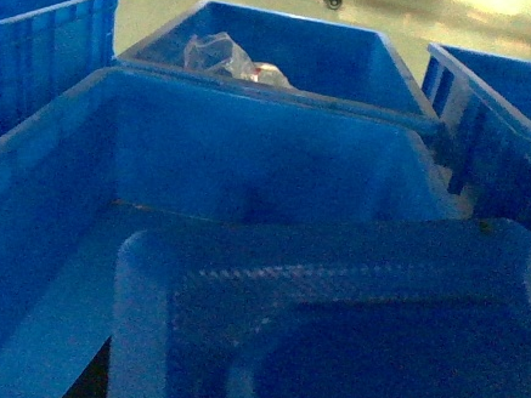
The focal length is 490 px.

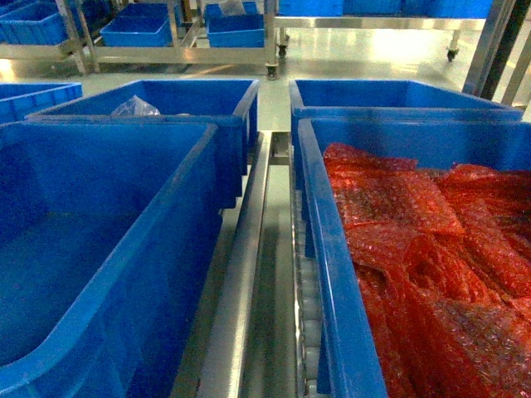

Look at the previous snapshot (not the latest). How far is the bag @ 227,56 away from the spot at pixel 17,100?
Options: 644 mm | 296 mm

296 mm

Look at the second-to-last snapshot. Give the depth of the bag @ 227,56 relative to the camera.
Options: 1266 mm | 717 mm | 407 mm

717 mm

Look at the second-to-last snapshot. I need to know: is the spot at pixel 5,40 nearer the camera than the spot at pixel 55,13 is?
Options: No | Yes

Yes

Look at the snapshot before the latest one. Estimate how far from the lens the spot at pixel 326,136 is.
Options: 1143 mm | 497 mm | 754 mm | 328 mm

497 mm

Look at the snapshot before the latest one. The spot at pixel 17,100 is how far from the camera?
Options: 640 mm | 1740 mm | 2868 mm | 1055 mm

640 mm

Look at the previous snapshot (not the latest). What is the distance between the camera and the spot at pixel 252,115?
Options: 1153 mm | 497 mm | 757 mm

497 mm

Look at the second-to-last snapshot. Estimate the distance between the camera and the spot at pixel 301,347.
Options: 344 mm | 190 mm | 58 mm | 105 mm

105 mm

